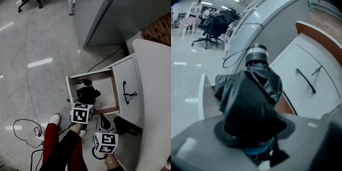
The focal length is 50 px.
The estimated depth of pixel x=293, y=74 from the camera is eighteen centimetres.
By my estimate, pixel x=281, y=70 is twenty-one centimetres from the camera.
The camera is separated from pixel x=209, y=72 by fifty centimetres.
